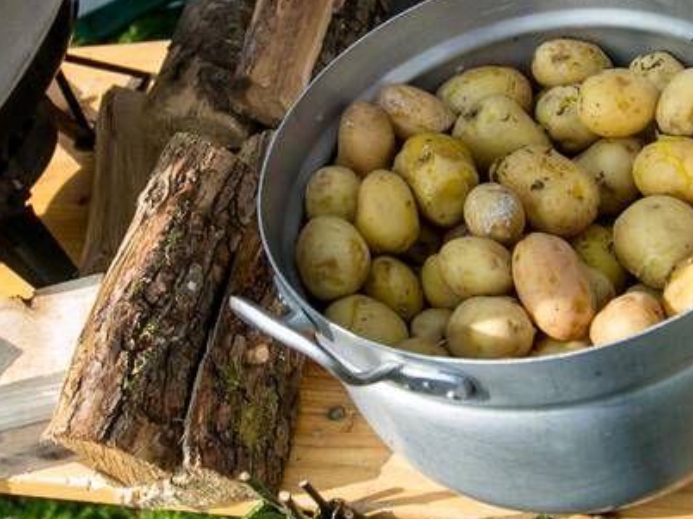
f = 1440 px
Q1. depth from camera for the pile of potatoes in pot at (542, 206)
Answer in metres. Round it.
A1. Around 1.03m.

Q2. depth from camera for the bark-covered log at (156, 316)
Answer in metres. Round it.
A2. Around 1.10m.

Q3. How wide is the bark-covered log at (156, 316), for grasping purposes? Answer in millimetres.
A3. Around 88mm.

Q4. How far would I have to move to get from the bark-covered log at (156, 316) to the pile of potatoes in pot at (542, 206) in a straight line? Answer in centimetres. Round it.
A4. Around 31cm.

